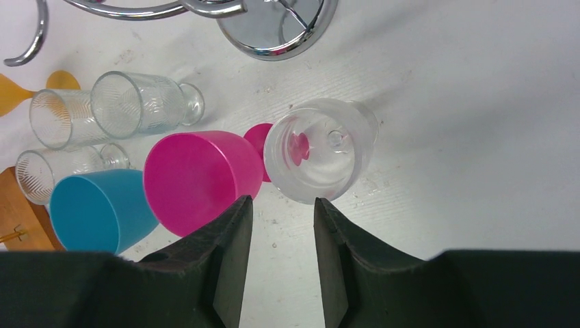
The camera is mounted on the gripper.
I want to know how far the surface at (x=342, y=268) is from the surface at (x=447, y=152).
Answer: My estimate is 28.8cm.
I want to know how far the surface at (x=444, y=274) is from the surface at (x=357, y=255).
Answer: My estimate is 4.1cm.
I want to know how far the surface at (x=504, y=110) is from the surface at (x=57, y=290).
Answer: My estimate is 35.9cm.
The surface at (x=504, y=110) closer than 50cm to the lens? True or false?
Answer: true
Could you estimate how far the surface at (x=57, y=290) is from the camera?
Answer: 3.1cm or so.
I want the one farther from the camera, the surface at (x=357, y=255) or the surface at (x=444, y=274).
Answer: It would be the surface at (x=357, y=255).
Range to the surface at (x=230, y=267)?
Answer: Around 8.9cm.
